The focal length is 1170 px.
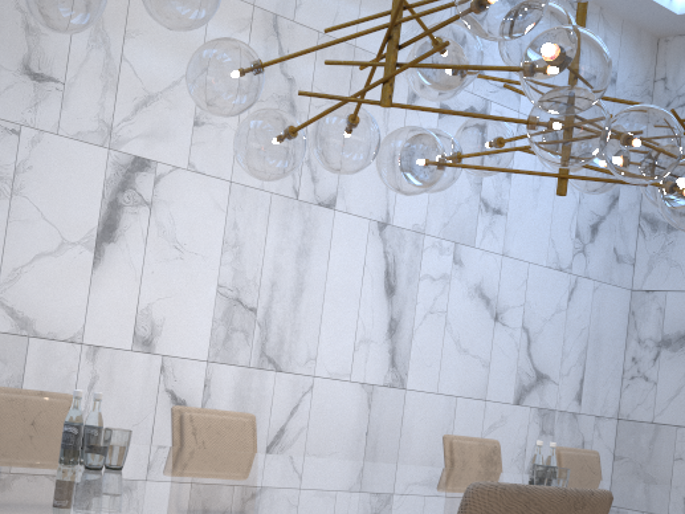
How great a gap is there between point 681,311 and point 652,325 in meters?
0.32

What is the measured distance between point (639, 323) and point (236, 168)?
4989 mm

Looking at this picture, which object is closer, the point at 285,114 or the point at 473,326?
the point at 285,114

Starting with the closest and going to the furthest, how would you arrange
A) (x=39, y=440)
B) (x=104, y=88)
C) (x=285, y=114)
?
1. (x=39, y=440)
2. (x=285, y=114)
3. (x=104, y=88)

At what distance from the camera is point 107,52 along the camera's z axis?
292 inches

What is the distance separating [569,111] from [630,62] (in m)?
8.09

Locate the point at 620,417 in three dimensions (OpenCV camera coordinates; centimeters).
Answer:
(266, 154, 1135)

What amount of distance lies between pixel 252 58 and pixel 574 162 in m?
1.18

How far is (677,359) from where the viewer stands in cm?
1103

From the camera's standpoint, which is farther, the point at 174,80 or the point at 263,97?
the point at 263,97

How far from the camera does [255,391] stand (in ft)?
27.1

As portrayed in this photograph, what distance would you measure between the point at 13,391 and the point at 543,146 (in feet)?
7.48

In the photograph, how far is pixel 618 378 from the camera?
37.3 feet

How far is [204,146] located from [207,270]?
33.1 inches

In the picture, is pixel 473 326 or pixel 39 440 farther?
pixel 473 326

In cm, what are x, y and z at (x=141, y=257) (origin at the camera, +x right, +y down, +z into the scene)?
(-131, 0, 759)

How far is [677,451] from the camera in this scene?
35.7 ft

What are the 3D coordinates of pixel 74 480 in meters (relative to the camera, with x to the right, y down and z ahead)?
(-0.66, 0.55, 2.87)

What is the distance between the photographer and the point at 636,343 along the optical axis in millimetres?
11372

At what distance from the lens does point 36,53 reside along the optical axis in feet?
23.2

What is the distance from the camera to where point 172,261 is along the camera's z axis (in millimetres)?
7763

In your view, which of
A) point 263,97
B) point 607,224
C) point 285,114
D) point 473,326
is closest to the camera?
point 285,114

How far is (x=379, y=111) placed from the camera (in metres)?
9.12
